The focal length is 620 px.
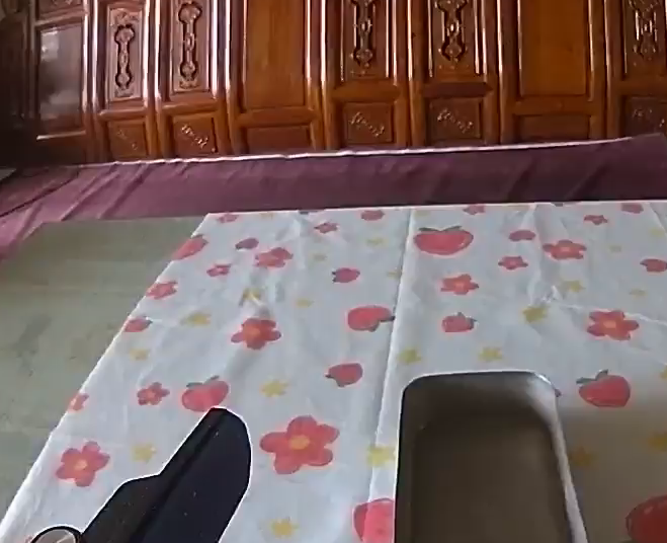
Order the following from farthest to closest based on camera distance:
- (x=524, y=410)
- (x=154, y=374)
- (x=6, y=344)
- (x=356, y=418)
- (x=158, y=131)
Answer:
1. (x=158, y=131)
2. (x=6, y=344)
3. (x=154, y=374)
4. (x=356, y=418)
5. (x=524, y=410)

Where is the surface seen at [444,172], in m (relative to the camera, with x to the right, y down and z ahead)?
(0.238, -0.213, 1.320)

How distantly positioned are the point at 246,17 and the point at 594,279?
1212mm

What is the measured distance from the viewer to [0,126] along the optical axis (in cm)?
180.2

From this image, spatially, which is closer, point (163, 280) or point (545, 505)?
point (545, 505)

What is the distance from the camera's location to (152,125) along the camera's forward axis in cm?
167.3

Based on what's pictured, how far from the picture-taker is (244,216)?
38.30 inches

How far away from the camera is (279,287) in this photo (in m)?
0.772

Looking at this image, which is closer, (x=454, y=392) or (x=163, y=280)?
(x=454, y=392)

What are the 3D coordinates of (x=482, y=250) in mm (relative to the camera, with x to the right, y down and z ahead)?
(191, -26, 784)

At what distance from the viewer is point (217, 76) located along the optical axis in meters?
1.595

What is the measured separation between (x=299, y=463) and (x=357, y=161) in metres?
1.027

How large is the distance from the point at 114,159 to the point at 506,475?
1562mm

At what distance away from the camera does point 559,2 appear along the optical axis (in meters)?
1.339

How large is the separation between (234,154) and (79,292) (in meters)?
0.868

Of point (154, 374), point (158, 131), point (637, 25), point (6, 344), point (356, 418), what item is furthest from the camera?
point (158, 131)

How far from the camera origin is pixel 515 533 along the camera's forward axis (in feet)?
1.357

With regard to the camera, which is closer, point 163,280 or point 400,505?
point 400,505

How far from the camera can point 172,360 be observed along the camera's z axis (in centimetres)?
67.0

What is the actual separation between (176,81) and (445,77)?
735 mm

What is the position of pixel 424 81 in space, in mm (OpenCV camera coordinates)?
(212, -465, 1471)

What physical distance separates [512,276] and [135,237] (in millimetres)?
592

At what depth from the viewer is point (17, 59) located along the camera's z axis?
1732mm
